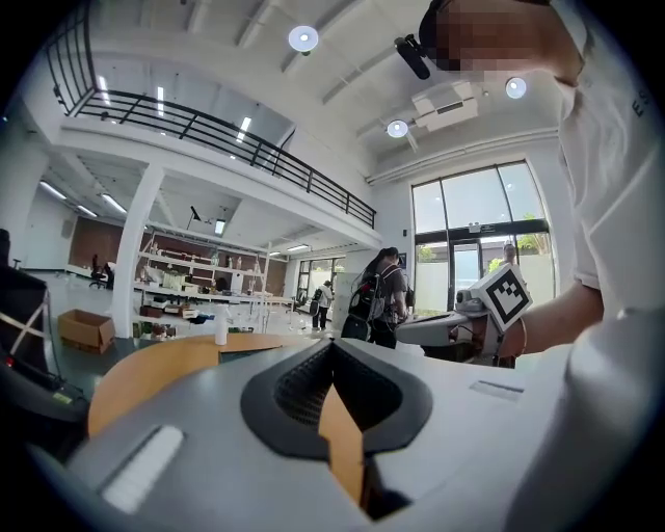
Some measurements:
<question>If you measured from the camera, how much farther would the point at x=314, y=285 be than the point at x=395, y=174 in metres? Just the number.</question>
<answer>1.95</answer>
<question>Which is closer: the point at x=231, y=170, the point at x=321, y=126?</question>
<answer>point at x=231, y=170</answer>
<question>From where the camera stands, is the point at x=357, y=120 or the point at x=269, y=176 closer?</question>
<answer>point at x=269, y=176</answer>
